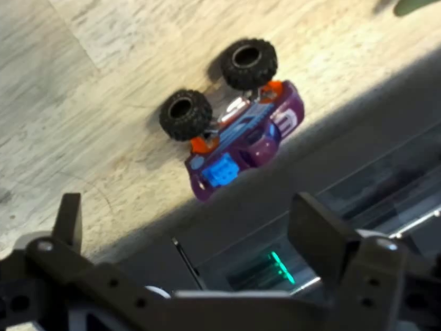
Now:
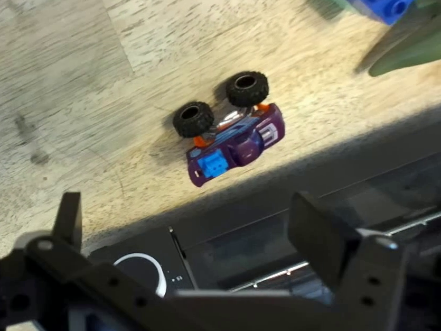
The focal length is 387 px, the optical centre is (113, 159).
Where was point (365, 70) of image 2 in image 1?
[387, 8]
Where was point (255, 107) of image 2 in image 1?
[263, 88]
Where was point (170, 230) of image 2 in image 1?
[175, 242]
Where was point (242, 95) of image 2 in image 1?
[245, 76]
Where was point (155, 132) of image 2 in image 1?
[138, 135]
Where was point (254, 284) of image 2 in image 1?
hidden
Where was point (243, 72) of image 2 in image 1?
[239, 41]
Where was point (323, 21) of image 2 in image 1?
out of view
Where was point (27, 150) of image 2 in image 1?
out of view
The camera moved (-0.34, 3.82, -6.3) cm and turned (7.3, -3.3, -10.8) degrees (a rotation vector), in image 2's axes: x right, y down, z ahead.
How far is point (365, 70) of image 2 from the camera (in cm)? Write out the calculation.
In image 1: (387, 8)
Lens distortion: small
Without the rotation = (387, 8) rotated by (-7.3, 3.3, 10.8) degrees = (432, 112)
Disparity in x = 432 - 365 = 67 px
Pixels from centre = 432 - 113 = 319 px
Depth = (focal length * move right - pixels from centre * move ahead) / disparity = (387 * (-0.34) - 319 * (-6.3)) / 67 = (-131.58 - (-2009.7)) / 67 = 1878.12 / 67 = 28.0 cm
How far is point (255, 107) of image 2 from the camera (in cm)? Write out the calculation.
In image 1: (263, 88)
Lens distortion: small
Without the rotation = (263, 88) rotated by (-7.3, 3.3, 10.8) degrees = (294, 168)
Disparity in y = 168 - 107 = 61 px
Pixels from centre = 168 - 159 = 9 px
Depth = (focal length * move down - pixels from centre * move ahead) / disparity = (387 * 3.82 - 9 * (-6.3)) / 61 = (1478.34 - (-56.7)) / 61 = 1535.04 / 61 = 25.2 cm
